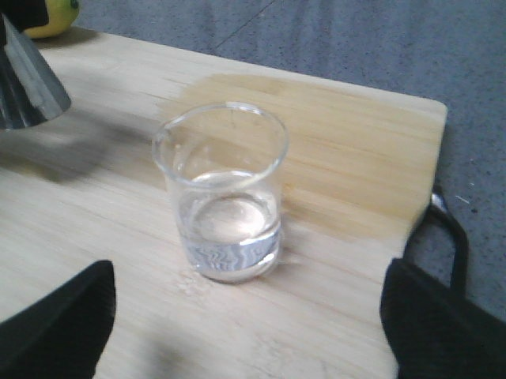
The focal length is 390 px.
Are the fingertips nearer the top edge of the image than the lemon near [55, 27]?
no
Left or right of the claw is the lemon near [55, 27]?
left
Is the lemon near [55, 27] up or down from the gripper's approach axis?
up
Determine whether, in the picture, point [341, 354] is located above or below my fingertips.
below
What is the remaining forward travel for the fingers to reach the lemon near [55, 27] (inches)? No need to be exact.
10
